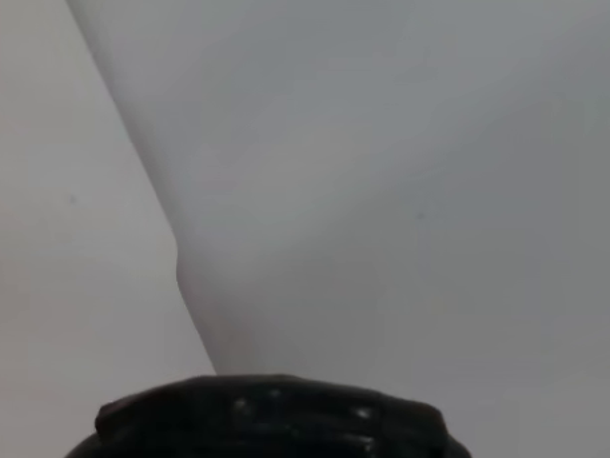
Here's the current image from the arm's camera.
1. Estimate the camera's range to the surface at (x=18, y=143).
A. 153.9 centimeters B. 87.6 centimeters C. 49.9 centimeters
C. 49.9 centimeters
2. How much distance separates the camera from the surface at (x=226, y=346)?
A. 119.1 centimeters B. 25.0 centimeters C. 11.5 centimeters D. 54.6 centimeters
D. 54.6 centimeters
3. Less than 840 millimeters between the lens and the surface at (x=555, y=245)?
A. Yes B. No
A. Yes
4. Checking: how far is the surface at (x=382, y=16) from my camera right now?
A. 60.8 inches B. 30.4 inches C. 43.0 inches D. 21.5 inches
D. 21.5 inches
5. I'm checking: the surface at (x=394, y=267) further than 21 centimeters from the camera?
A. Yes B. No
A. Yes
